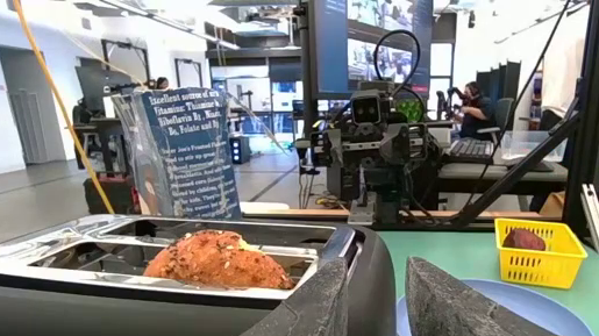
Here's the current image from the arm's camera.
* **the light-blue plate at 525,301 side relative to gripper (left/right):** right
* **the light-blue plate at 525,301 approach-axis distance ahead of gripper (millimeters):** 297
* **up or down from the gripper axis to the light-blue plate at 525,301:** down
